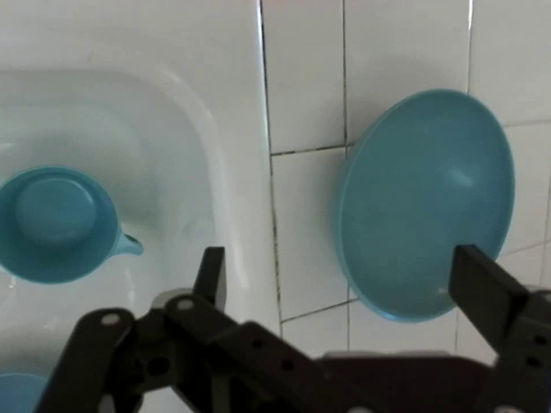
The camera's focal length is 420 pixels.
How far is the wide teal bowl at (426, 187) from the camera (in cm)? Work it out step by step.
Real span ~ 14.2 cm
Edges: (352, 287), (494, 117)
Apparent span = sqrt((494 - 352)**2 + (287 - 117)**2) = 222 px
Depth = focal length * real span / apparent span = 420 * 14.2 / 222 = 26.9 cm
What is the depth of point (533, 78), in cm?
33.6
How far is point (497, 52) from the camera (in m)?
0.315
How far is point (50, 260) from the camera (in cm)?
36.9
